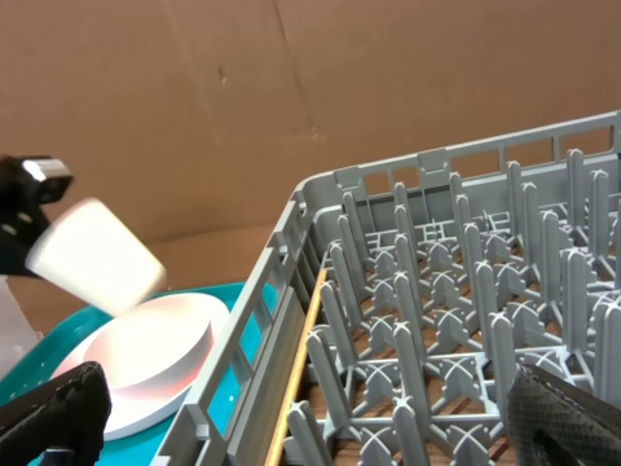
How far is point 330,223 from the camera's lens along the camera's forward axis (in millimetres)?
494

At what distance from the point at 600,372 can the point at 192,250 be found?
0.554 m

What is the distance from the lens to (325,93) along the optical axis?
1.828 ft

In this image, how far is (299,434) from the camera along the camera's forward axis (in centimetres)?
24.3

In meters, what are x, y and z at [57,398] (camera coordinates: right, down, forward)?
(-0.047, 0.031, 0.077)

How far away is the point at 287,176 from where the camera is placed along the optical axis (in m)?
0.624

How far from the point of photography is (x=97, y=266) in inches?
13.39

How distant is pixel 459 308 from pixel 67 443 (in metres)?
0.320

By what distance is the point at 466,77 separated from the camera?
516 millimetres

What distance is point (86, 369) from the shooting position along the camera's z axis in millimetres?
88

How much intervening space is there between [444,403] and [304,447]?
9.6cm

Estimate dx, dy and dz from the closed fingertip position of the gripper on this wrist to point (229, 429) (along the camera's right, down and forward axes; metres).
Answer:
(-0.046, 0.080, 0.150)

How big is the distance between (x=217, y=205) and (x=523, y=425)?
2.030ft

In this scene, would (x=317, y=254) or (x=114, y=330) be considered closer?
(x=114, y=330)

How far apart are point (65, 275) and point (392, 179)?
12.87 inches

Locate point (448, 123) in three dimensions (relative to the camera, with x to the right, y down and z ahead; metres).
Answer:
(0.179, -0.142, 0.546)

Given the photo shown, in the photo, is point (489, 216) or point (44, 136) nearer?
point (489, 216)

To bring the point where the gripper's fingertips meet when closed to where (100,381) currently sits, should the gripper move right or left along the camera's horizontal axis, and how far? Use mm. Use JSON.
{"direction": "left", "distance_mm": 46}

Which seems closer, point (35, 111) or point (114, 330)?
point (114, 330)

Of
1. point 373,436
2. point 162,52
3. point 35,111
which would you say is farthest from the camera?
point 35,111

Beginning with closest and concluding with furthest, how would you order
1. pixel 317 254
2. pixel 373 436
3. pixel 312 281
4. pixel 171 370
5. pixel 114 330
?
pixel 373 436 → pixel 171 370 → pixel 114 330 → pixel 312 281 → pixel 317 254

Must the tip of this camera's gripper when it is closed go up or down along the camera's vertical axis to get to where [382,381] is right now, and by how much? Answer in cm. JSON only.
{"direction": "down", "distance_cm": 7.0}

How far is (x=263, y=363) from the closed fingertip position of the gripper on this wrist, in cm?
21.1

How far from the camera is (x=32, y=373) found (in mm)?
464

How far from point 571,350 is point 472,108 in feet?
1.144

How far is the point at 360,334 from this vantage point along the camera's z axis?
0.365 m

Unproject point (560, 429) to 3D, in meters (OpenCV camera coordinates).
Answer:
(0.046, 0.036, 0.077)
